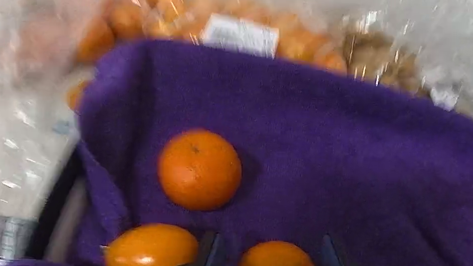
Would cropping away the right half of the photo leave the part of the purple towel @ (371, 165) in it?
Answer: no
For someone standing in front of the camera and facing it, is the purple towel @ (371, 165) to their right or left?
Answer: left
